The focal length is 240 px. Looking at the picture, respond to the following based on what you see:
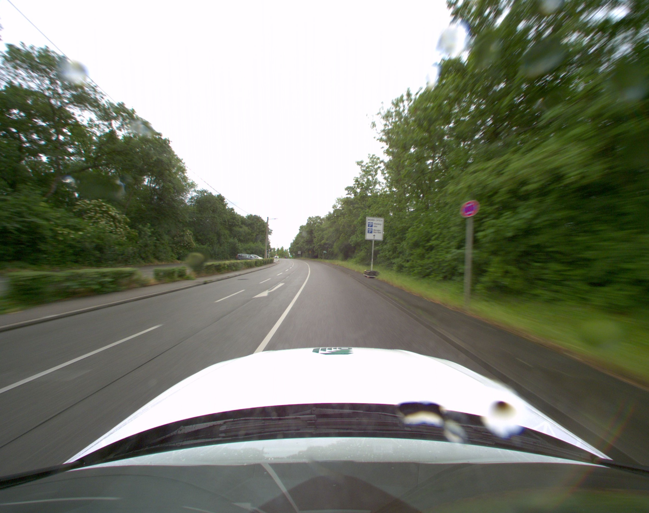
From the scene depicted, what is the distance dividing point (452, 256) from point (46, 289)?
1312cm

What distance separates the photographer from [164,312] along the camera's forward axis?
6.85 m

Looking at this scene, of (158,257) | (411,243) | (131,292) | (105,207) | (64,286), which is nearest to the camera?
(64,286)

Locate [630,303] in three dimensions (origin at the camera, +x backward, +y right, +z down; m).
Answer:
(-5.21, 6.45, 1.03)

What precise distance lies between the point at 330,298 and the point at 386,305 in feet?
7.10

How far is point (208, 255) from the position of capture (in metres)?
49.9

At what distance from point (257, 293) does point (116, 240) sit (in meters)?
24.5

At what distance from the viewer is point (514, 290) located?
818 cm

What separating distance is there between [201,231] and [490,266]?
178ft

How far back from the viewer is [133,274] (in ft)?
34.8

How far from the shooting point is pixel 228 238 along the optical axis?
61.3 meters

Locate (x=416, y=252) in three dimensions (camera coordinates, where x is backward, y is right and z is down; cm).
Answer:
(-1439, 519, -17)

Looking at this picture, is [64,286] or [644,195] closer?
[644,195]

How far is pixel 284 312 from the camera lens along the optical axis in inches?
266

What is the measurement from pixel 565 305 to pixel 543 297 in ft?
2.55

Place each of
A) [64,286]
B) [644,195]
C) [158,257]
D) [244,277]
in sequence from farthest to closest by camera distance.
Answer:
[158,257] > [244,277] > [64,286] > [644,195]

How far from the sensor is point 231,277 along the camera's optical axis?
18249 mm

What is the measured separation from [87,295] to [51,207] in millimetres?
18308

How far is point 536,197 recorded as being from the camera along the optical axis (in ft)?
28.7

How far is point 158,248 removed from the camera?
3271 centimetres

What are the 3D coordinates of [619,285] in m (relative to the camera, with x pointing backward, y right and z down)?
(-5.45, 6.53, 0.68)

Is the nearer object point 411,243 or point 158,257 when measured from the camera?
point 411,243

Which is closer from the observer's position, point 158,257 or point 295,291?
point 295,291
